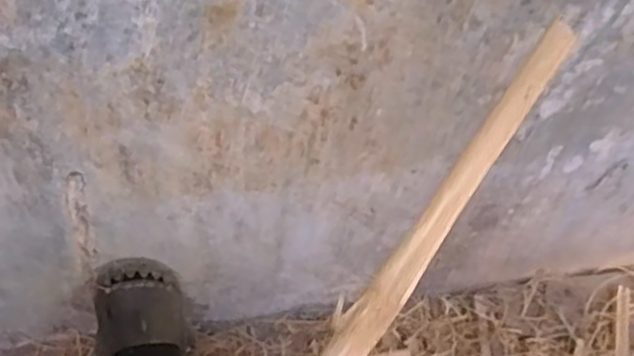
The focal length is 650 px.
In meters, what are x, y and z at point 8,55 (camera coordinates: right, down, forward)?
(-0.322, -0.129, 0.649)

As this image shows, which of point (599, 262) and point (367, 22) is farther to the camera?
point (599, 262)

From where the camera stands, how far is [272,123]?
2.652ft

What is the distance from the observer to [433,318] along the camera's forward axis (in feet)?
3.680

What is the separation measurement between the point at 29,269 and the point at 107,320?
0.134 metres

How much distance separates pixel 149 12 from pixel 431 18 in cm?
31.3

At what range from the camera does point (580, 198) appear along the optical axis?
1.083 metres

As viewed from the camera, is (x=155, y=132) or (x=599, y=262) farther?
(x=599, y=262)

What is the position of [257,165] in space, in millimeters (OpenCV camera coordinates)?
(-81, -15, 853)

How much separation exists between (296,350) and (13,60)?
65.3 centimetres

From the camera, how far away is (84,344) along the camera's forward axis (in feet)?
3.329

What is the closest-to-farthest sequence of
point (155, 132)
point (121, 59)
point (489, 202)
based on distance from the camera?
point (121, 59) → point (155, 132) → point (489, 202)

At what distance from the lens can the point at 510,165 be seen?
973 millimetres

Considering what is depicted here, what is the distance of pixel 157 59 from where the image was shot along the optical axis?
0.704 metres

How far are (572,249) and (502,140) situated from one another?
920mm

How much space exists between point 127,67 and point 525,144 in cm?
55.1

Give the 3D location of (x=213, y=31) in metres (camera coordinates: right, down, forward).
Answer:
(-0.113, -0.155, 0.696)

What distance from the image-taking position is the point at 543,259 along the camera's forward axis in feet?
3.907

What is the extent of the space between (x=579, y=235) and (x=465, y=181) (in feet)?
2.969

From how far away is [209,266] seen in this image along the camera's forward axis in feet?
3.244

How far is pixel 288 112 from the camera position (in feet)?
2.635

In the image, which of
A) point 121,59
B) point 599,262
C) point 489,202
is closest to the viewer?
point 121,59

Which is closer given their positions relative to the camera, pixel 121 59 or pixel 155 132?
pixel 121 59
